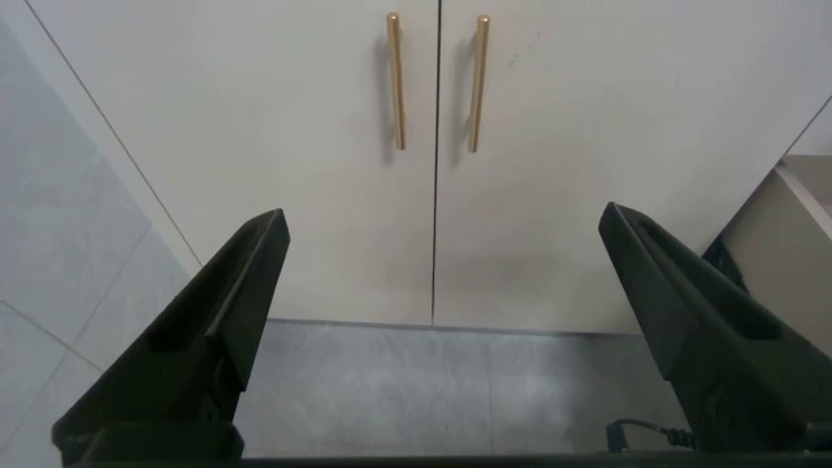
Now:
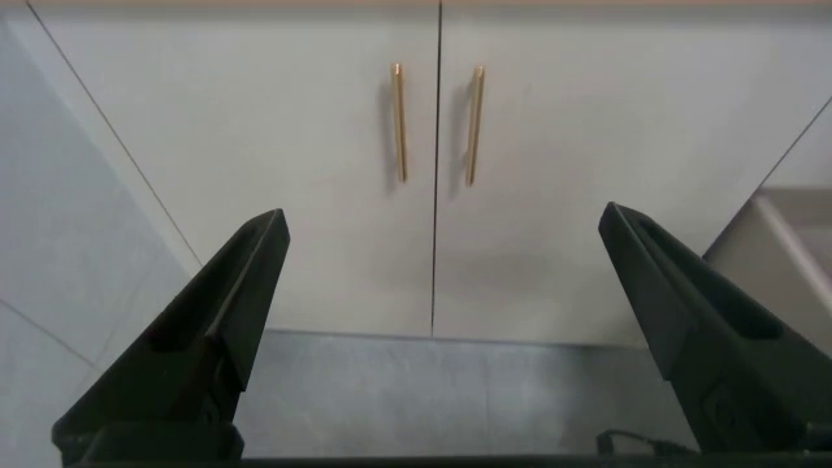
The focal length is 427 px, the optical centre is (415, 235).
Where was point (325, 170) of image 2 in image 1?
[318, 140]
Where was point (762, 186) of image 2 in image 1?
[785, 156]
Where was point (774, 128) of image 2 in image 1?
[802, 88]
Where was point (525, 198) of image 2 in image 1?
[532, 170]
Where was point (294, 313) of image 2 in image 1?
[288, 300]
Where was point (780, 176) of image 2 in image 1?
[806, 144]
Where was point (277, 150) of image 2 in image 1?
[266, 117]
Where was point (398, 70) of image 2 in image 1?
[395, 21]
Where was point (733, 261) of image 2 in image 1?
[751, 239]
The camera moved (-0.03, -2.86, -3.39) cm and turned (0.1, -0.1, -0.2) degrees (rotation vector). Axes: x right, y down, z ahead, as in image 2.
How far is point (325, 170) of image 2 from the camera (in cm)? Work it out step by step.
Match in image 1: (318, 140)
Lens distortion: small
Without the rotation = (318, 140) rotated by (-0.1, 0.1, 0.2) degrees = (319, 140)
Parallax in y = 140 - 170 = -30 px
Pixels from centre = 140 - 235 = -95 px
Depth = (focal length * move down - pixels from centre * move ahead) / parallax = (427 * (-2.86) - (-95) * (-3.39)) / (-30) = (-1221.22 - 322.05) / (-30) = -1543.27 / (-30) = 51.4 cm
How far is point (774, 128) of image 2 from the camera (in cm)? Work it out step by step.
Match in image 1: (802, 88)
Lens distortion: small
Without the rotation = (802, 88) rotated by (-0.1, 0.1, 0.2) degrees = (804, 90)
Parallax in y = 90 - 128 = -38 px
Pixels from centre = 90 - 235 = -145 px
Depth = (focal length * move down - pixels from centre * move ahead) / parallax = (427 * (-2.86) - (-145) * (-3.39)) / (-38) = (-1221.22 - 491.55) / (-38) = -1712.77 / (-38) = 45.1 cm
